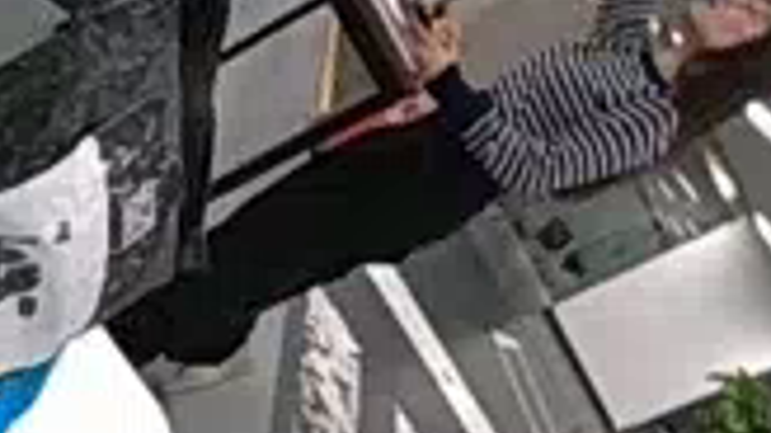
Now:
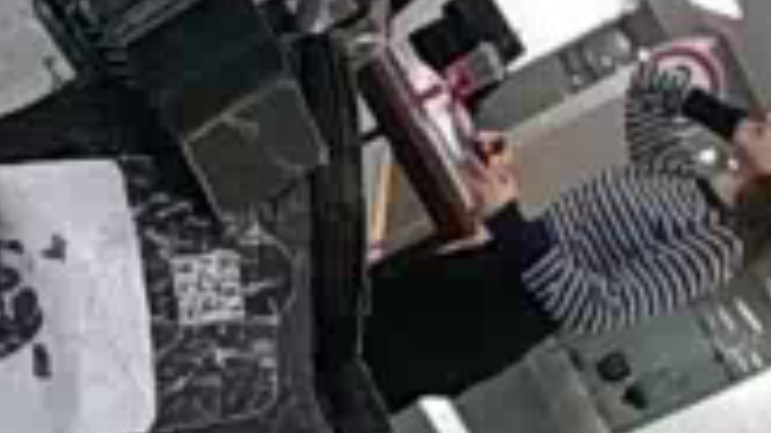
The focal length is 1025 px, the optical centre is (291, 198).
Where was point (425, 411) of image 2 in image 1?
[370, 277]
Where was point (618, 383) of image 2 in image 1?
[559, 251]
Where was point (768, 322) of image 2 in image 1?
[704, 191]
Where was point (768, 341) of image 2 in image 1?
[704, 209]
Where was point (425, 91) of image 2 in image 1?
out of view
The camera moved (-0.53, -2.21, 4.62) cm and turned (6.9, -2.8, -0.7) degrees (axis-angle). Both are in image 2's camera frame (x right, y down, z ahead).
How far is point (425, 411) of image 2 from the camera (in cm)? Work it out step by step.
Same point in image 1: (370, 277)
Lens distortion: small
Without the rotation = (370, 277) rotated by (-6.9, 2.8, 0.7) degrees = (421, 405)
Shift in y = 405 − 411 = -6 px, too small to triangulate
Estimated depth ≈ 507.0 cm
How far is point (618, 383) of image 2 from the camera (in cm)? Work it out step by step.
Same point in image 1: (559, 251)
Lens distortion: small
Without the rotation = (559, 251) rotated by (-6.9, 2.8, 0.7) degrees = (616, 382)
Shift in x = 616 − 618 = -2 px, too small to triangulate
Estimated depth ≈ 723.2 cm
